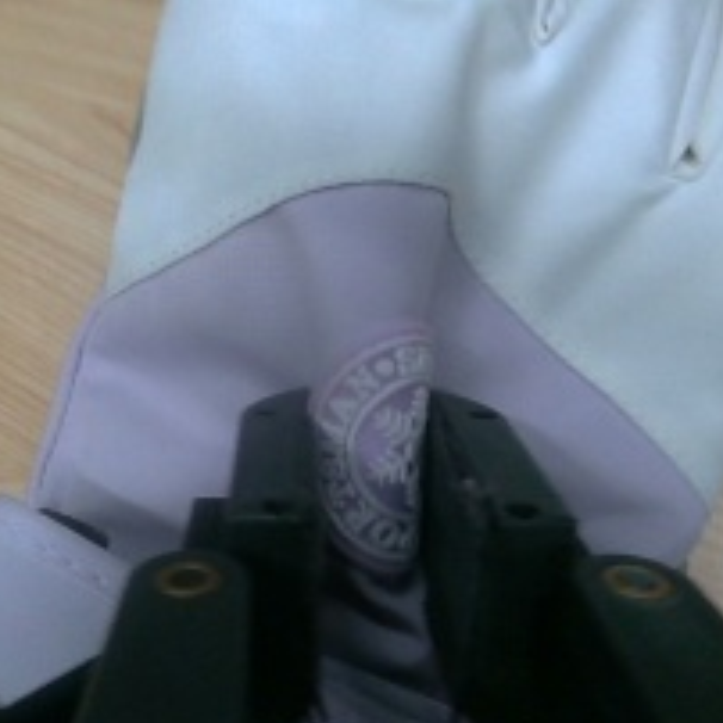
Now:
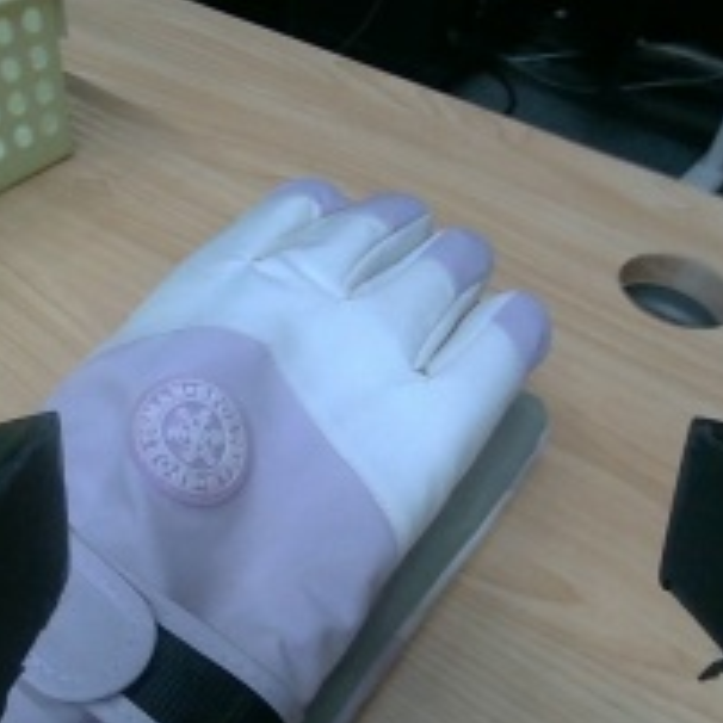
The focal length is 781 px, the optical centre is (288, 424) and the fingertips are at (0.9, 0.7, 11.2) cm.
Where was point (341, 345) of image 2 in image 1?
[542, 146]
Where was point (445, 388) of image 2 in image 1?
out of view
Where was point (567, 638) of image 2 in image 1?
out of view
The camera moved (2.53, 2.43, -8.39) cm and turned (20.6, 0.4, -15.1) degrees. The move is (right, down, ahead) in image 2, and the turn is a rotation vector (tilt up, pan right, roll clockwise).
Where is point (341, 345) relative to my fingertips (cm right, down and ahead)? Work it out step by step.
Same point in image 1: (542, 146)
Lens distortion: small
Corrected for the turn = (542, 146) rotated by (-20.6, -0.4, 15.1) degrees = (550, 505)
Disparity in x = 550 - 341 = 209 px
Pixels from centre = 550 - 288 = 262 px
Depth = (focal length · move right - pixels from centre · move ahead) / disparity = (781 · 2.53 - 262 · (-8.39)) / 209 = (1975.93 - (-2198.18)) / 209 = 4174.11 / 209 = 20.0 cm
Right of the camera = (x - centre x) · depth / focal length = (341 - 288) · 20.0 / 781 = 1.4 cm
Down from the camera = (y - centre y) · depth / focal length = (345 - 424) · 20.0 / 781 = -2.0 cm
From the fingertips = (right, down, depth) - fingertips = (1.4, -2.0, 20.0) - (0.9, 0.7, 11.2) = (0.5, -2.7, 8.8) cm
Between the fingers? no
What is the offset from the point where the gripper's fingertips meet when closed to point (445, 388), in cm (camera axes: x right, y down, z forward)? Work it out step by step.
Same point in image 1: out of view, so can't triangulate
Depth by eye ≈ 19.7 cm
Right of the camera = (x - centre x) · depth / focal length = (445 - 288) · 19.7 / 781 = 4.0 cm
Down from the camera = (y - centre y) · depth / focal length = (388 - 424) · 19.7 / 781 = -0.9 cm
From the fingertips = (right, down, depth) - fingertips = (4.0, -0.9, 19.7) - (0.9, 0.7, 11.2) = (3.1, -1.6, 8.5) cm
Between the fingers? no
